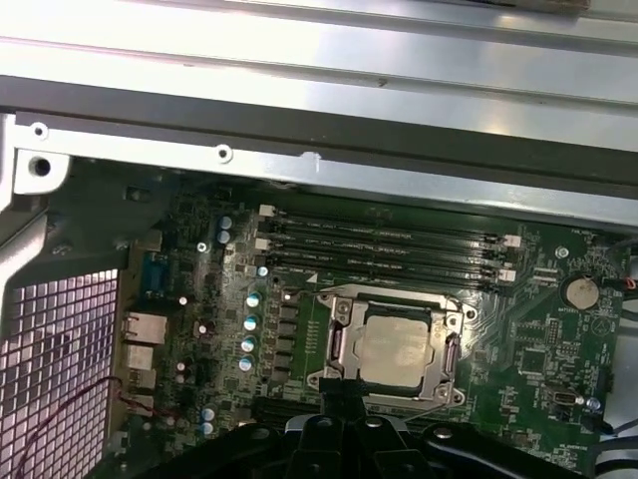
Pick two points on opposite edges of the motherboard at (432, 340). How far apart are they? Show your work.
True span ~ 31.0 cm
Endpoints: (123, 323), (613, 351)
Apparent span = sqrt((613 - 123)**2 + (351 - 323)**2) = 491 px
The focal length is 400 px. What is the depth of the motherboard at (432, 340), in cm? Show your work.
Depth = focal length * true span / apparent span = 400 * 31.0 / 491 = 25.3 cm
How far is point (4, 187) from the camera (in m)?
0.107
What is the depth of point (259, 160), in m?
0.104
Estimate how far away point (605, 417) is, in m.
0.269
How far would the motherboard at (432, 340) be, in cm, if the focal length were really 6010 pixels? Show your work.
Depth = focal length * true span / apparent span = 6010 * 31.0 / 491 = 379.5 cm
